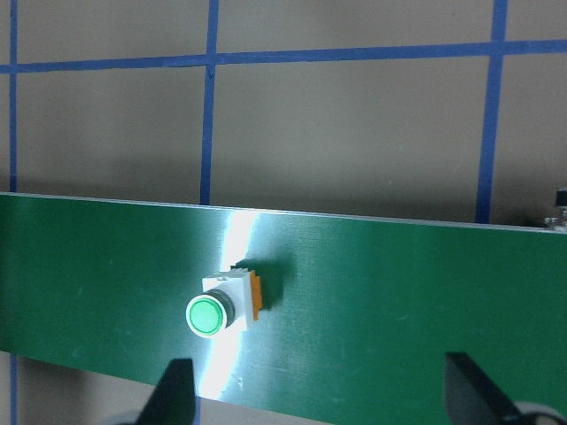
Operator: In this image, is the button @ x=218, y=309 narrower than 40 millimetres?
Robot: Yes.
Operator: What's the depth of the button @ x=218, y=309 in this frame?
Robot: 270 millimetres.
